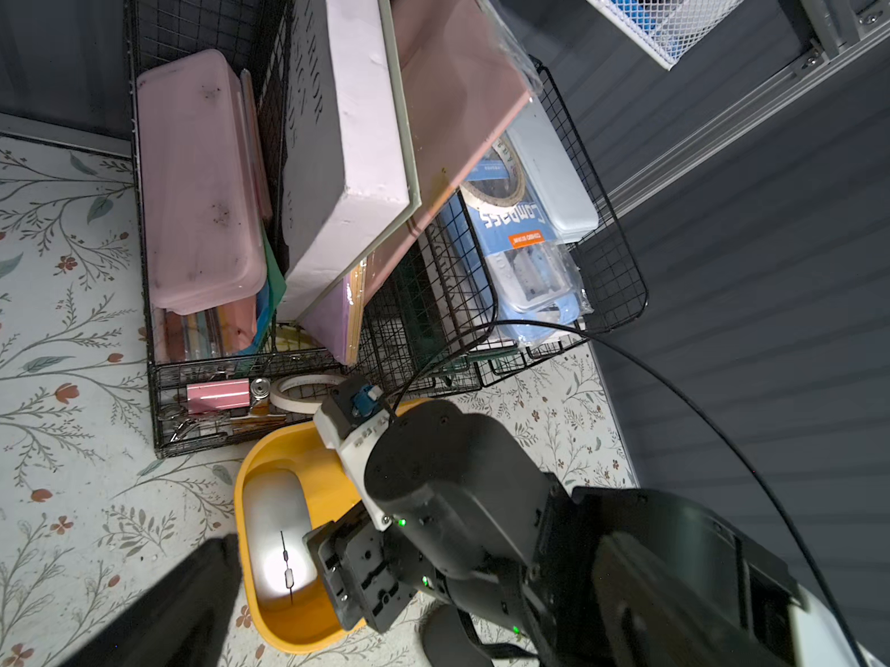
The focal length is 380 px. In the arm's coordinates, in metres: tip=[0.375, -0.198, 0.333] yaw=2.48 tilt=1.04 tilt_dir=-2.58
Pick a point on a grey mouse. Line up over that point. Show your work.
Grey mouse: at (275, 503)
Spot straight below the gripper: (231, 550)
Offset right in the image ≈ 0.025 m
Offset up in the image ≈ 0.035 m
Image right, in the arm's axes = (cos(yaw), sin(yaw)) = (cos(2.48), sin(2.48)) = (-0.789, 0.614)
Image up, in the arm's axes = (-sin(yaw), cos(yaw)) = (-0.614, -0.789)
Move = offset right × image right + offset up × image up = 0.025 × (-0.789, 0.614) + 0.035 × (-0.614, -0.789) = (-0.041, -0.012) m
Goal = tip + move = (0.375, -0.198) + (-0.041, -0.012) = (0.334, -0.210) m
Length of the move = √((-0.041)² + (-0.012)²) = 0.043 m
Already lined up (within 0.02 m)? 0.043 ≥ 0.02, so no
